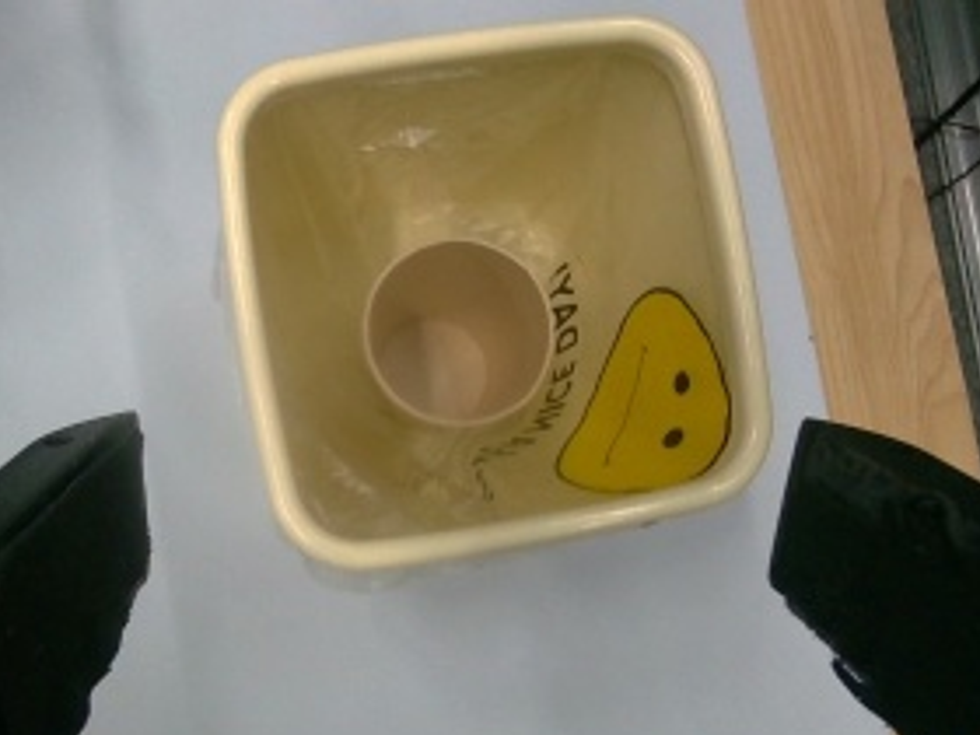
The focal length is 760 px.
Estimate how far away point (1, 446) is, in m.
0.356
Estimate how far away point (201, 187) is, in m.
0.371
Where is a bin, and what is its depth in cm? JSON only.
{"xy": [484, 533], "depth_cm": 22.5}
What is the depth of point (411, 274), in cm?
31.0
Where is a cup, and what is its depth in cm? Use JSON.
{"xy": [456, 330], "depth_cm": 36.9}
